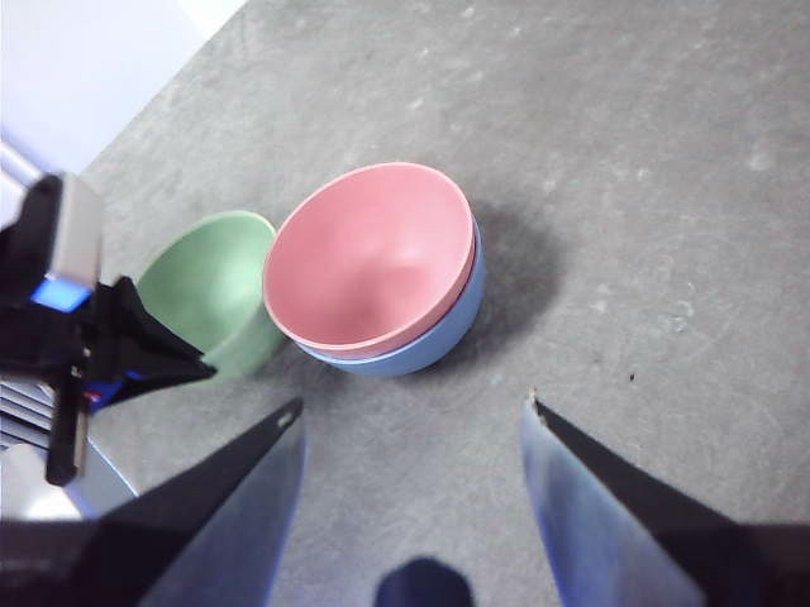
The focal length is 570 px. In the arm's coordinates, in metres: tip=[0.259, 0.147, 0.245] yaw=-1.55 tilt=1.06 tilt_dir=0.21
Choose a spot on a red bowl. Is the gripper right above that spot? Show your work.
Red bowl: pixel (368, 253)
Where the gripper would land: (551, 600)
Gap right in the image ~ -0.103 m
Gap up in the image ~ 0.245 m
Image right, in the arm's axes = (cos(yaw), sin(yaw)) = (cos(-1.55), sin(-1.55)) = (0.021, -1.000)
Image up, in the arm's axes = (-sin(yaw), cos(yaw)) = (1.000, 0.021)
Move = gap right * image right + gap up * image up = -0.103 * (0.021, -1.000) + 0.245 * (1.000, 0.021) = (0.243, 0.108) m
New position = tip + move = (0.259, 0.147) + (0.243, 0.108) = (0.502, 0.255) m
Distance to move = sqrt(0.243**2 + 0.108**2) = 0.266 m
Lined up (within 0.02 m)? 0.266 >= 0.02, so no
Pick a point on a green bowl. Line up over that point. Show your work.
Green bowl: pixel (209, 285)
Where the gripper would land: (551, 600)
Gap right in the image ~ -0.251 m
Gap up in the image ~ 0.251 m
Image right, in the arm's axes = (cos(yaw), sin(yaw)) = (cos(-1.55), sin(-1.55)) = (0.021, -1.000)
Image up, in the arm's axes = (-sin(yaw), cos(yaw)) = (1.000, 0.021)
Move = gap right * image right + gap up * image up = -0.251 * (0.021, -1.000) + 0.251 * (1.000, 0.021) = (0.246, 0.256) m
New position = tip + move = (0.259, 0.147) + (0.246, 0.256) = (0.505, 0.403) m
Distance to move = sqrt(0.246**2 + 0.256**2) = 0.355 m
Lined up before the move (within 0.02 m)? 0.355 >= 0.02, so no
